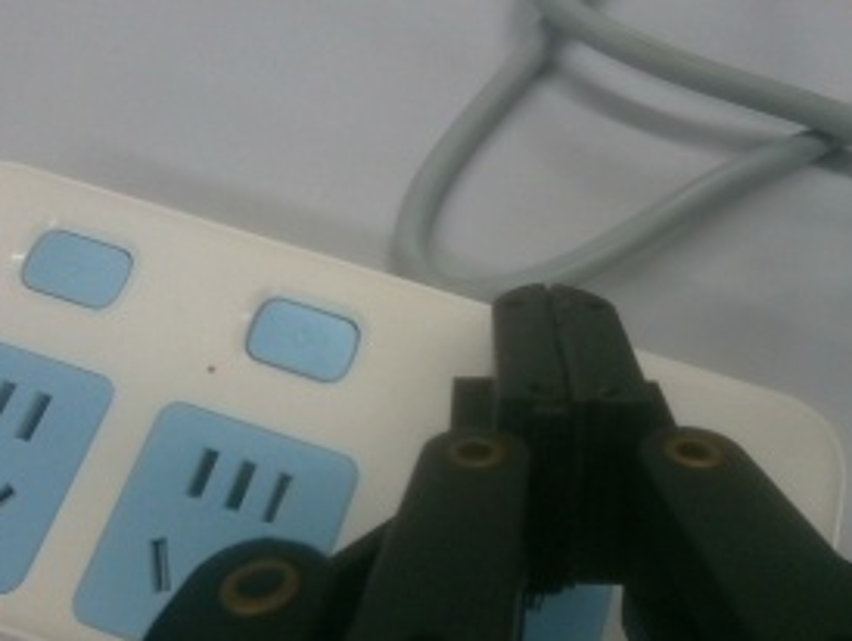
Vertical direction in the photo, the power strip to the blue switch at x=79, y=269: up.
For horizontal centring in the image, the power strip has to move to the right.
